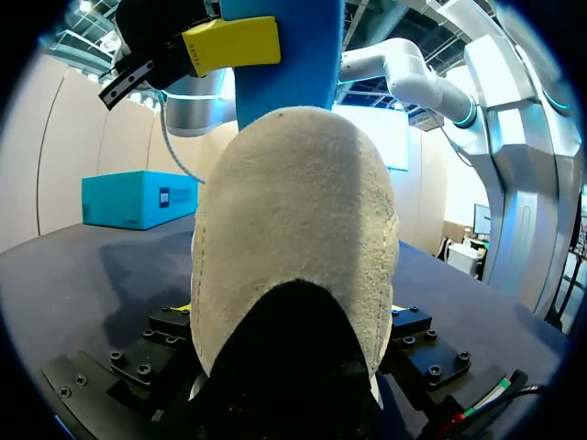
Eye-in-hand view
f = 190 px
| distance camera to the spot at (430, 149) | 81.7 inches |
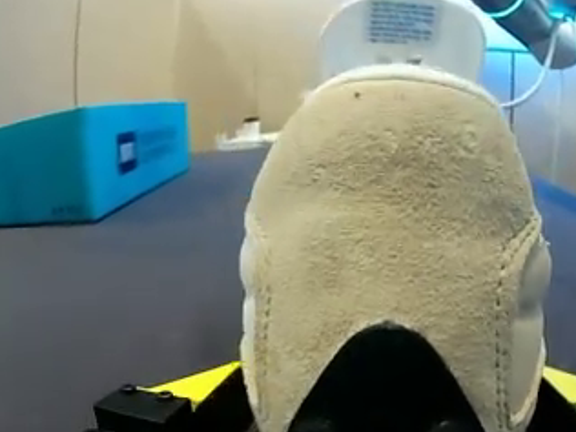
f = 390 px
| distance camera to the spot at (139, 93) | 97.2 inches |
